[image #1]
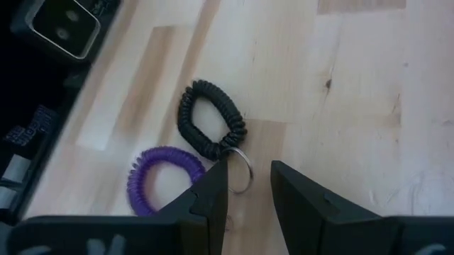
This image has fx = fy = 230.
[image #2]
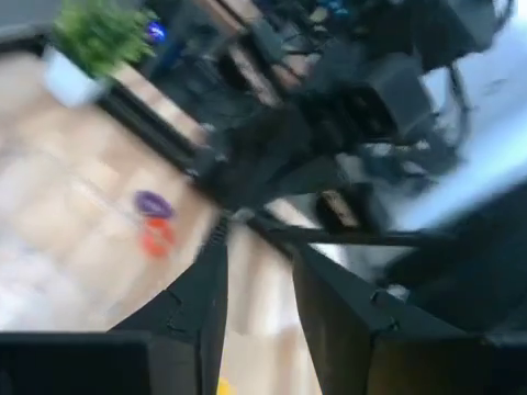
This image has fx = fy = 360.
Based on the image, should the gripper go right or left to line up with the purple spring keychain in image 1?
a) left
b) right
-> a
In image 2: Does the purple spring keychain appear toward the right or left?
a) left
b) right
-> a
